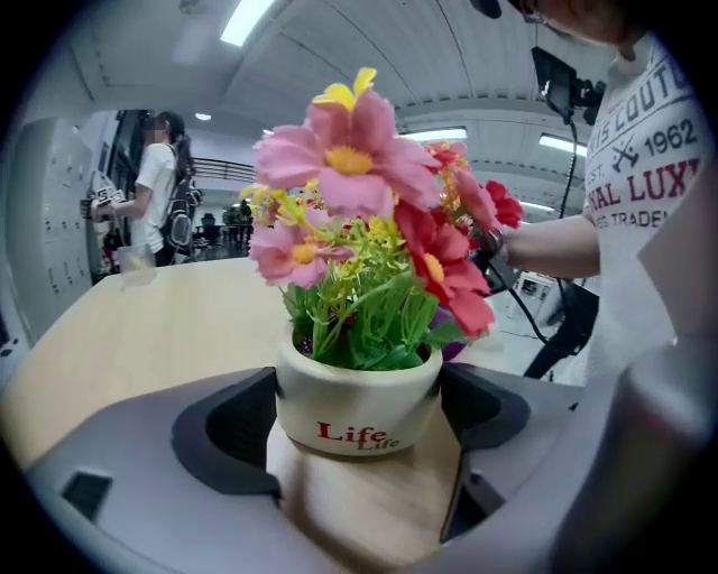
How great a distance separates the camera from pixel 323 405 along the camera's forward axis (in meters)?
0.076

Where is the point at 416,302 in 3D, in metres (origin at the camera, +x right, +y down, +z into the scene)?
(0.033, 0.009, 0.095)

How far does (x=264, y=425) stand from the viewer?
0.077 metres

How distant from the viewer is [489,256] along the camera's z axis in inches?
7.17

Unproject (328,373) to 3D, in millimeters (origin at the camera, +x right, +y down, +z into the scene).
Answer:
(-16, 43, 77)

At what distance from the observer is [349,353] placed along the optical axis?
0.314 ft

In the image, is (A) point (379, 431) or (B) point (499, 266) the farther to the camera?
(B) point (499, 266)

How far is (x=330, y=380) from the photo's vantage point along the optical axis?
0.075m

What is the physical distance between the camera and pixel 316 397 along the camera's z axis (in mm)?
77

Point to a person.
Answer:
[157,190]

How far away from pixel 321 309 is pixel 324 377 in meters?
0.036

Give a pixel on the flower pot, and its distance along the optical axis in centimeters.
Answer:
(356,405), 7.5 centimeters

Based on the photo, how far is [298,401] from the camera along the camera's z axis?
8.2cm

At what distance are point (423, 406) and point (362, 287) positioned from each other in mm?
80

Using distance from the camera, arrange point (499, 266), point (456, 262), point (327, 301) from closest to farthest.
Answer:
point (456, 262), point (327, 301), point (499, 266)

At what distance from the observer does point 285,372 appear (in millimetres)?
86

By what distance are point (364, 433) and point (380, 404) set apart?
26 mm

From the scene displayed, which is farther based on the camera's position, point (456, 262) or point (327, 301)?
point (327, 301)
